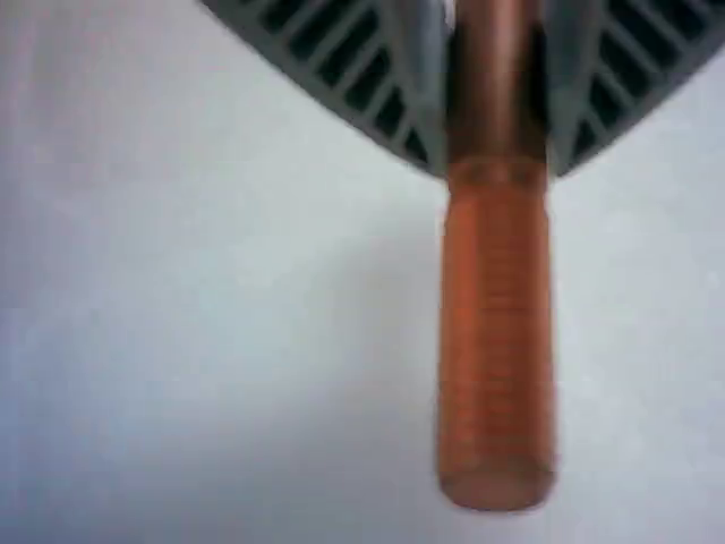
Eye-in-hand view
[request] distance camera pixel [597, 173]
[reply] About 6.3 inches.
